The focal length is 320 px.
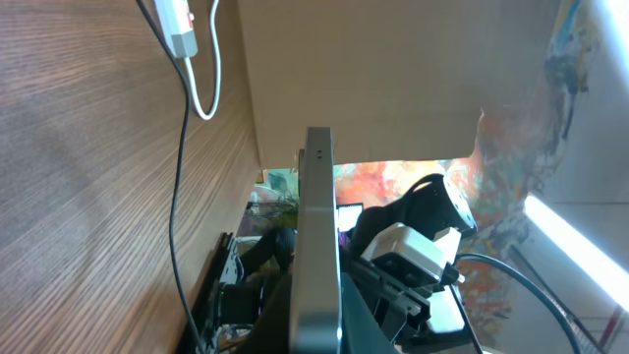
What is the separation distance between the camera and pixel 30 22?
22.6 centimetres

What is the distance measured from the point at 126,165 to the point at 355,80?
2.158 feet

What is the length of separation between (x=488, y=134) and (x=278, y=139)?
87.57 inches

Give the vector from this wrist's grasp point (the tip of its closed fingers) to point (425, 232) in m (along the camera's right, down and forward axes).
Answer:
(0.106, 0.019, 0.210)

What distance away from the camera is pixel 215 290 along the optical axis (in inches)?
19.70

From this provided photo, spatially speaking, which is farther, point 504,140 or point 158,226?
point 504,140

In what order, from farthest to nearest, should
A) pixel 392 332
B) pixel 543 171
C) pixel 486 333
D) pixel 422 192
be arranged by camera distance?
pixel 486 333
pixel 543 171
pixel 422 192
pixel 392 332

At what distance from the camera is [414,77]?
2.794 ft

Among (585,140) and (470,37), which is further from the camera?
(585,140)

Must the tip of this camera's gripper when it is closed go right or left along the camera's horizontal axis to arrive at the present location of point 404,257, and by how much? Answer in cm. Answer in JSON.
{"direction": "right", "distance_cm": 6.3}

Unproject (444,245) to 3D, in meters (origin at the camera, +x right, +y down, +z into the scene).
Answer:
(0.097, 0.051, 0.238)

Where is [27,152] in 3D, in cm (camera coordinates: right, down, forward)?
(-20.1, -1.7, 22.0)

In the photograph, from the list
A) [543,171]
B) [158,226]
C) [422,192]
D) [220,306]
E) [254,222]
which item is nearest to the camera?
[422,192]

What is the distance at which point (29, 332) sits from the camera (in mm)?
219

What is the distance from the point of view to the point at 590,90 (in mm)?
2379

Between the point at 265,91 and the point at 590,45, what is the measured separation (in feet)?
8.48

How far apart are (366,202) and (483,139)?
1080mm

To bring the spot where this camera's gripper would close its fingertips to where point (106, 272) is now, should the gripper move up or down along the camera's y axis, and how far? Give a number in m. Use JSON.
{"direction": "down", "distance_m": 0.055}

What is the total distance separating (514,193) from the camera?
280.8cm

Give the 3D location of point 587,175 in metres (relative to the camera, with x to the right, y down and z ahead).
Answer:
(2.216, -0.020, 2.567)

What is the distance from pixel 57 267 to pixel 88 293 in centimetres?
4.3

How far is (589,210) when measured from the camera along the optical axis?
2.57 meters

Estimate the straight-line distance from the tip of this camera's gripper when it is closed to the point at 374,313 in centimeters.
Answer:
18.5

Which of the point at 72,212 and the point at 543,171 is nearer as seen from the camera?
the point at 72,212

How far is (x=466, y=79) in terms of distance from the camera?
33.59 inches

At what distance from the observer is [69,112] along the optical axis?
0.844 feet

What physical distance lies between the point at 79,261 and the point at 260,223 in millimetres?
2256
